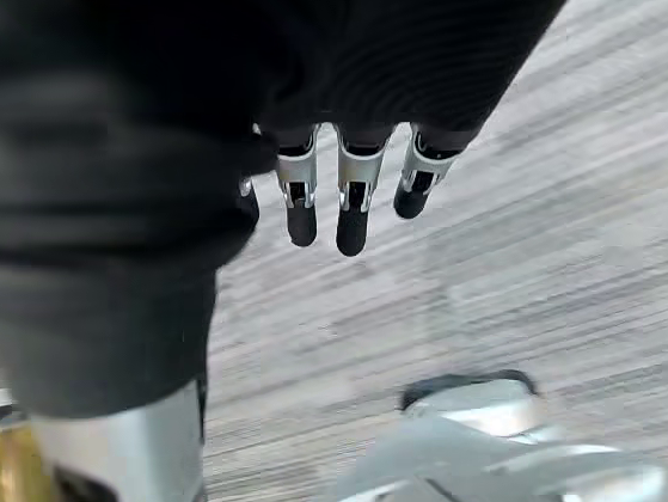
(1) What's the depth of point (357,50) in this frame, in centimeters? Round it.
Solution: That's 6 cm.
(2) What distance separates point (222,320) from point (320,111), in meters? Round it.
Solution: approx 0.67 m
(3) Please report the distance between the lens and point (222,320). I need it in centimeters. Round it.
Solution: About 69 cm.
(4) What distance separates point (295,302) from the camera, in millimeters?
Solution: The depth is 630 mm.
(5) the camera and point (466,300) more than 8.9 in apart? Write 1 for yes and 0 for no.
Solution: 1
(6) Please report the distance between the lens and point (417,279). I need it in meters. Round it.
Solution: That's 0.55 m.
